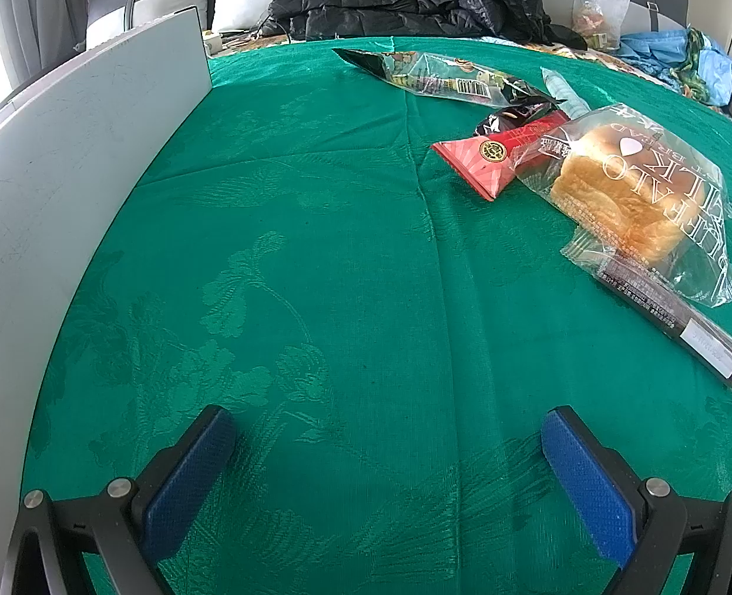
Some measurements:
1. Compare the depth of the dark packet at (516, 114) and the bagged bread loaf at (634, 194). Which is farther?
the dark packet
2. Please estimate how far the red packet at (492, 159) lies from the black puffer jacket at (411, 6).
863 mm
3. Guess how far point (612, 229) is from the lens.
142 mm
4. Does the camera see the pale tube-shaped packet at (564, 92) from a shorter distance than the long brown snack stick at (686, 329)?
no
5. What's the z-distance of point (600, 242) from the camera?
147 mm
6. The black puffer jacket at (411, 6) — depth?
703 mm
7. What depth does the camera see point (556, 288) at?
140 mm
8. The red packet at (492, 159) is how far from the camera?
169 mm
